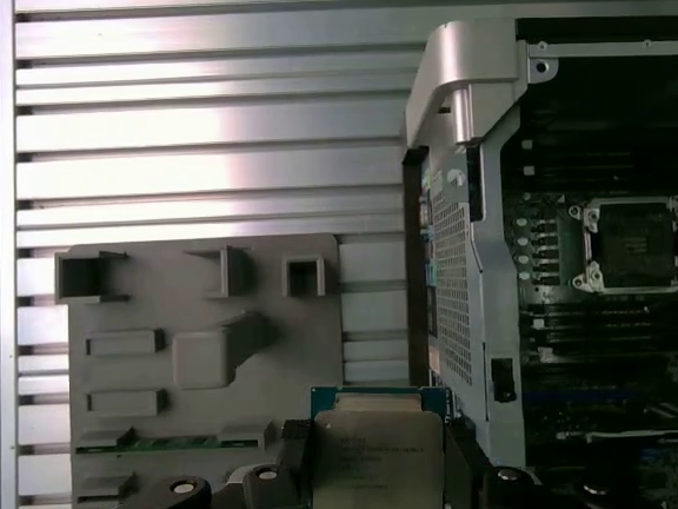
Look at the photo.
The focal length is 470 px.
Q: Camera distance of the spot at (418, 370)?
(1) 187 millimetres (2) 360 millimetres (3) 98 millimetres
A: (2)
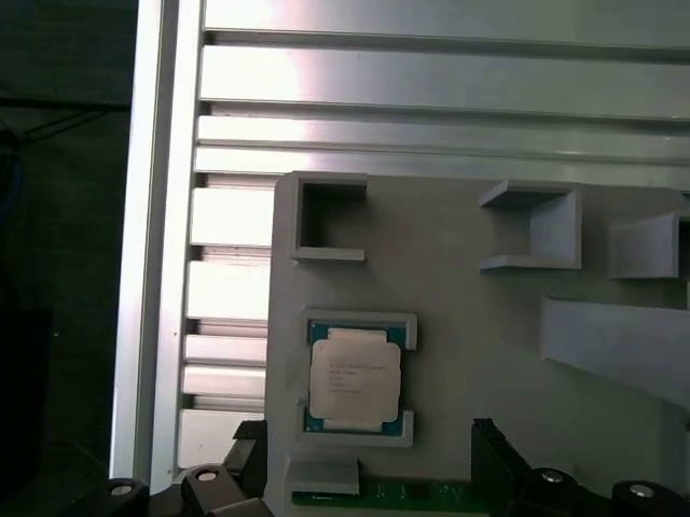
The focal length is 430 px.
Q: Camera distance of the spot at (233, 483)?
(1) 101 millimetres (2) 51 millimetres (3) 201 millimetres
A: (1)
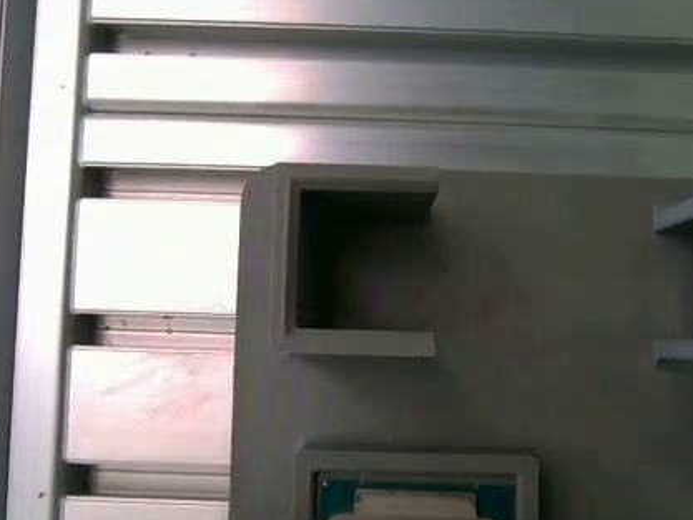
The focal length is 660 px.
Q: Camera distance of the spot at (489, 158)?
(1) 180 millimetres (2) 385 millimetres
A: (1)
